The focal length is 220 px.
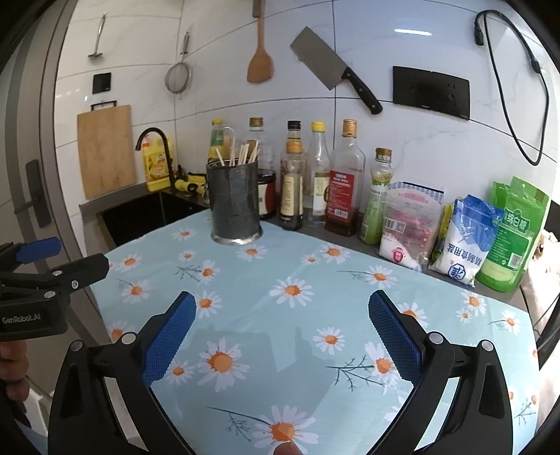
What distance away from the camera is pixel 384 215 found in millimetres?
382

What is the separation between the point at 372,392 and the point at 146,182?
1.038 meters

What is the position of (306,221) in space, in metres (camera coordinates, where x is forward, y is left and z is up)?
(0.509, -0.065, 0.027)

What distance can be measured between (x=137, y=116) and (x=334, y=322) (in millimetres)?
1027

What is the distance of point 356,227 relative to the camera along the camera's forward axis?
1.569 feet

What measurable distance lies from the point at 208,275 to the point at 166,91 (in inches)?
36.43

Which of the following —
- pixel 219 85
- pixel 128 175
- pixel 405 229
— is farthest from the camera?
pixel 128 175

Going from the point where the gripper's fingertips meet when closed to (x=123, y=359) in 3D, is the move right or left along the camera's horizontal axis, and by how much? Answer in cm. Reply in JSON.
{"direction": "left", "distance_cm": 5.5}

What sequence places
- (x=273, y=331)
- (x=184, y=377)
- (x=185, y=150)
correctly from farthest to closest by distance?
(x=185, y=150), (x=273, y=331), (x=184, y=377)

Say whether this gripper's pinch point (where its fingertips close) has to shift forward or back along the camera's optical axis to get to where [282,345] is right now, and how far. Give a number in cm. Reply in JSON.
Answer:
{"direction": "forward", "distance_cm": 10.2}

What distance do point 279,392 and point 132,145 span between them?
0.992 meters

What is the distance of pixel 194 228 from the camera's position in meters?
0.506

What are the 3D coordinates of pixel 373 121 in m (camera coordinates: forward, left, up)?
(0.388, -0.203, 0.239)

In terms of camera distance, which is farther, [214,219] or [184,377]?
[214,219]

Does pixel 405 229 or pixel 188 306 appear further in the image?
pixel 405 229

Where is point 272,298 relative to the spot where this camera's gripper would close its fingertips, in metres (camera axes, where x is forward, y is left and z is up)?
(0.175, 0.011, -0.059)

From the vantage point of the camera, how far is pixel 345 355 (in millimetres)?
215

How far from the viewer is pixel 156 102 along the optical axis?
0.731 m

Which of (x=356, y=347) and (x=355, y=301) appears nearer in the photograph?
(x=356, y=347)

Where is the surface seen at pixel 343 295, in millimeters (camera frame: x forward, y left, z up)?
(309, -97, -95)

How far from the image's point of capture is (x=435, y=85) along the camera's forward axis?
0.263 m

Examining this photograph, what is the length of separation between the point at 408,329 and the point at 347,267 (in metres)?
0.307

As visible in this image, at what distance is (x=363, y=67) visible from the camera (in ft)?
1.119

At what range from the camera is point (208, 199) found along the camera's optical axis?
0.668 meters

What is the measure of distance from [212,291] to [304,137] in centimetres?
41.8

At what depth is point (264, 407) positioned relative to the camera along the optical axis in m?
0.160

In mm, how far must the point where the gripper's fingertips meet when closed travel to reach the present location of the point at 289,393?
135
